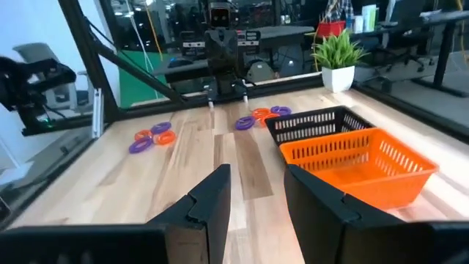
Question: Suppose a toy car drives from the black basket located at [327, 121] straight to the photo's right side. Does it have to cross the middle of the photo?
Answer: no

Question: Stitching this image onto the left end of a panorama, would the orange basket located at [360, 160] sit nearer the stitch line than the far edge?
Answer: yes

